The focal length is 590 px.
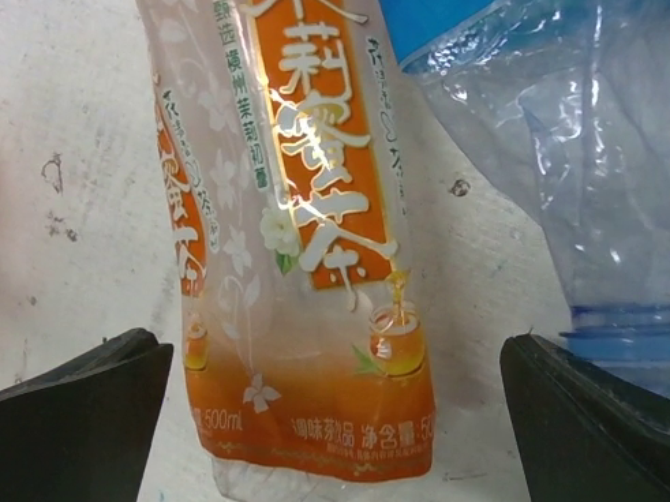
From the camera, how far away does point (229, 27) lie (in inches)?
5.24

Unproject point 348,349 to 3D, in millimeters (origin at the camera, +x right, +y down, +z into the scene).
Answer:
(3, 22, 132)

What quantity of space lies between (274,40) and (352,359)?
0.072m

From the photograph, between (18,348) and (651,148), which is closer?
(651,148)

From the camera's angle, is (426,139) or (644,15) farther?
(426,139)

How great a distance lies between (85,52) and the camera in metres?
0.217

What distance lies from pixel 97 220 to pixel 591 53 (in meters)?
0.172

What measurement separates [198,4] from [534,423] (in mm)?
119

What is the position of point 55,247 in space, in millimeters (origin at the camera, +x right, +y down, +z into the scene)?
(-107, -1, 228)

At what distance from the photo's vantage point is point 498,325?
16.2 cm

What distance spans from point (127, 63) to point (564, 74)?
5.89 inches

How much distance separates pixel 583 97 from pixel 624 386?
0.060 metres

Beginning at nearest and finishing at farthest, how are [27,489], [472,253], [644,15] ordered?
1. [27,489]
2. [644,15]
3. [472,253]

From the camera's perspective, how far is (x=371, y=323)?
129 millimetres

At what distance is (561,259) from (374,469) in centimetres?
6.3

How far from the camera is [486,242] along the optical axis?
162 millimetres

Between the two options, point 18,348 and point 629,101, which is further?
point 18,348

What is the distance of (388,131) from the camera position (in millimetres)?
133

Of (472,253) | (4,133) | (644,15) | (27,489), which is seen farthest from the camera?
(4,133)

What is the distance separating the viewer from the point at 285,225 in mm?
135

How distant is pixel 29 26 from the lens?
227 mm

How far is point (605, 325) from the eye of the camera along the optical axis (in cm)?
12.6

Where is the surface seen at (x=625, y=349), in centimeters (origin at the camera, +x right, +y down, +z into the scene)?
(6.1, 2.1, 12.2)
